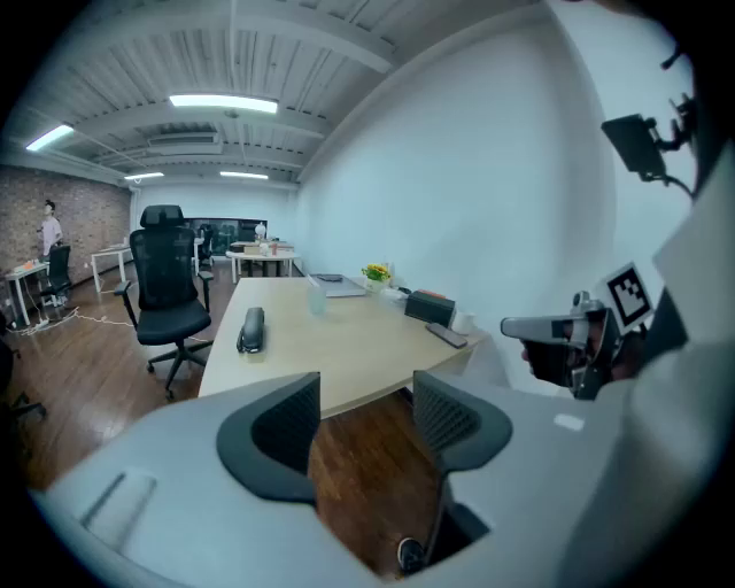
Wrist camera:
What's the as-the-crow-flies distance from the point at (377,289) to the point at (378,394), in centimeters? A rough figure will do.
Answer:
74 cm
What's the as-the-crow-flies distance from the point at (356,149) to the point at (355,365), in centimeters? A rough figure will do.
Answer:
223 cm
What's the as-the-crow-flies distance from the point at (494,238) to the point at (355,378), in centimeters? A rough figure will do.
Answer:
82 cm
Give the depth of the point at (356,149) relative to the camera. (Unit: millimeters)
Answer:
1676 mm
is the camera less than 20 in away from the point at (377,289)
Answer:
no
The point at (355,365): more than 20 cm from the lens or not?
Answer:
yes
